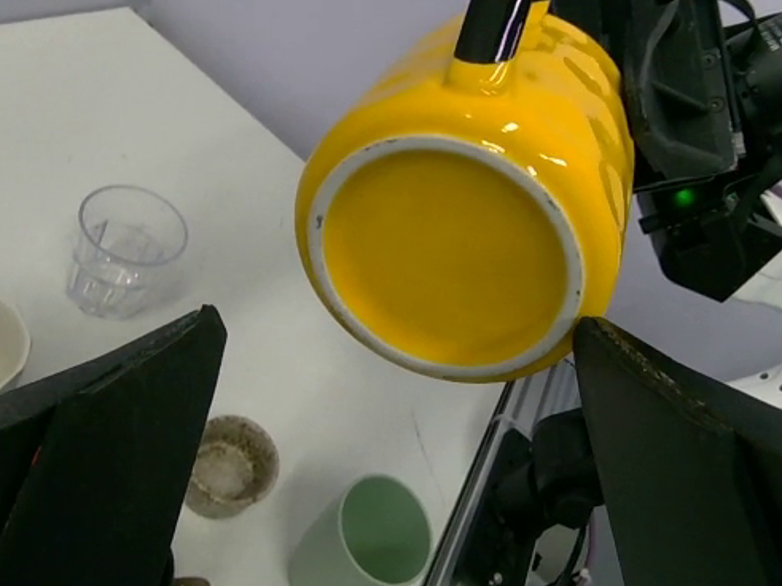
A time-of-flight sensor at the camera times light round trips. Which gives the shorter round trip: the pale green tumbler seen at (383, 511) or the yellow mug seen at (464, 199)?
the yellow mug
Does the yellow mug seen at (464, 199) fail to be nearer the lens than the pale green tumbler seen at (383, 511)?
no
